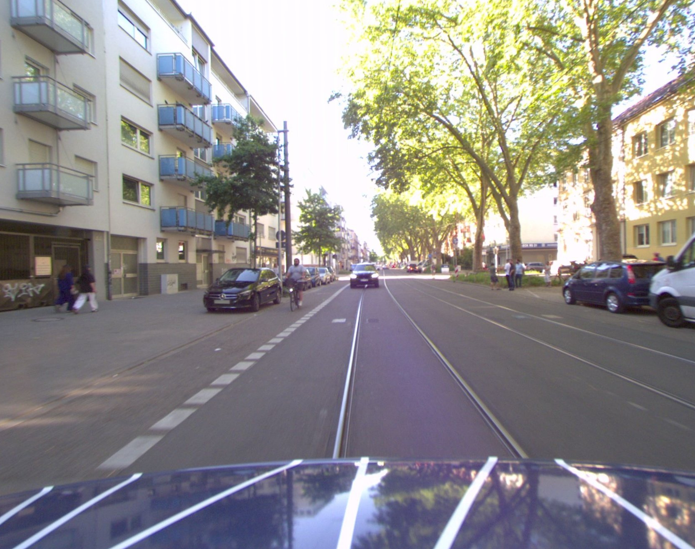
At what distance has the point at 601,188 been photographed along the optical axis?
49.4 ft

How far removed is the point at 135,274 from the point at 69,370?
1431cm

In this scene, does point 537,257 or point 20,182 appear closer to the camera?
point 20,182

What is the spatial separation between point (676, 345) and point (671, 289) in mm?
1570

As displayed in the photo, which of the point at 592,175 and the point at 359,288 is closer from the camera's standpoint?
the point at 592,175

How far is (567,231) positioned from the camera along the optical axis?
131 feet

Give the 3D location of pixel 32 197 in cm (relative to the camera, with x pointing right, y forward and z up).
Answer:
(-1004, 1261, 249)

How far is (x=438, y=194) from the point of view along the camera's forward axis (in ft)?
122

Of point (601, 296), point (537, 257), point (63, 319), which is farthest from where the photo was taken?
point (537, 257)

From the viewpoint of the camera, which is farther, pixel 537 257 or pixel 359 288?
pixel 537 257

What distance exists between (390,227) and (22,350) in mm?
62368

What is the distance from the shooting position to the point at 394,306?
15.3 meters

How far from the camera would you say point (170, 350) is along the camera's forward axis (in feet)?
26.3

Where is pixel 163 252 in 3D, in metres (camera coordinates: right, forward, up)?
(-10.16, 21.58, 1.27)

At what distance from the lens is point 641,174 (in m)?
28.0

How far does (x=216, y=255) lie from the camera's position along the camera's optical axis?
27.5 metres

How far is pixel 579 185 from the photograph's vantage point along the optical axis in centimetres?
3784

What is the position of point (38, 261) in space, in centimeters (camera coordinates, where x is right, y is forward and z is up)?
(-1094, 1401, 48)

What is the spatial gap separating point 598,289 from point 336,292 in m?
14.4

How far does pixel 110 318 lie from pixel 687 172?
32.9m

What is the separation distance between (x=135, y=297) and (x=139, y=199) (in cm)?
489

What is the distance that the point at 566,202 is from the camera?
132 feet

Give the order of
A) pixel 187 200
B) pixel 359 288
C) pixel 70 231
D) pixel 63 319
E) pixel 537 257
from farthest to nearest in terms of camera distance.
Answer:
pixel 537 257
pixel 359 288
pixel 187 200
pixel 70 231
pixel 63 319
